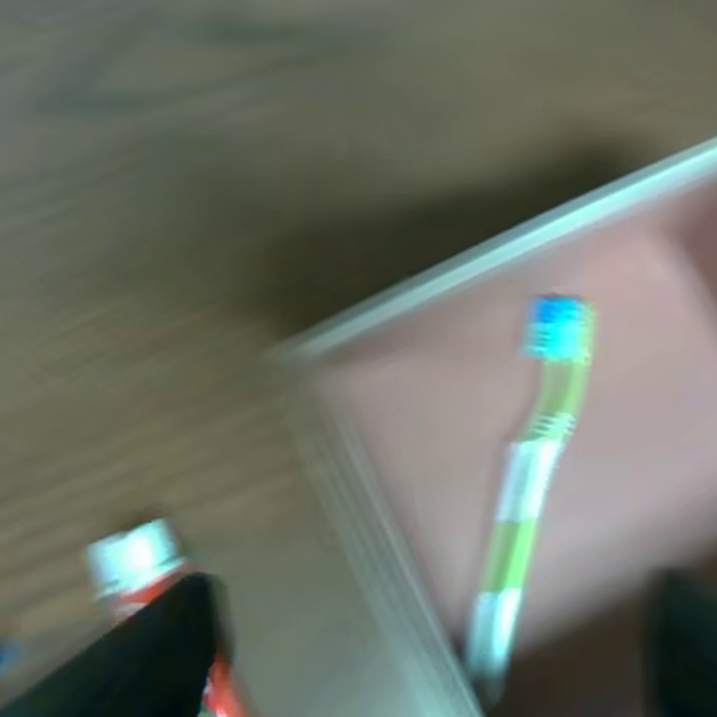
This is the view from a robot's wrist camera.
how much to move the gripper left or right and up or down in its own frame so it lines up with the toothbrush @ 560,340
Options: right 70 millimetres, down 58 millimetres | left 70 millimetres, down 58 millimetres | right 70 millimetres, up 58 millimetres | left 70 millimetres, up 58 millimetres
right 70 millimetres, down 58 millimetres
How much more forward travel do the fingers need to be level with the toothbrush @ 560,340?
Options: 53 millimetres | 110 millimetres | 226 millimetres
226 millimetres
